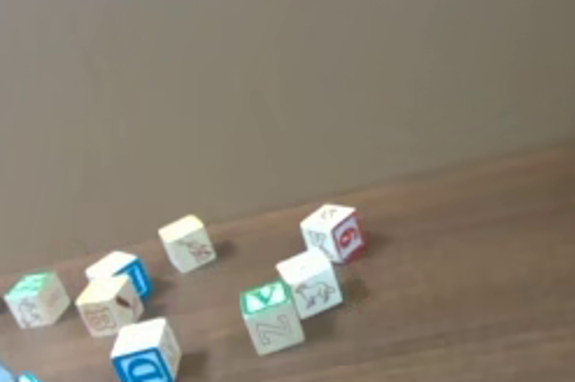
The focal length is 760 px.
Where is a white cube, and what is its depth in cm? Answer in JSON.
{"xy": [306, 271], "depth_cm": 47.7}
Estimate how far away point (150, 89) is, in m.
0.604
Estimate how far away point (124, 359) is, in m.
0.447
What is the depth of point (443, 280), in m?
0.481
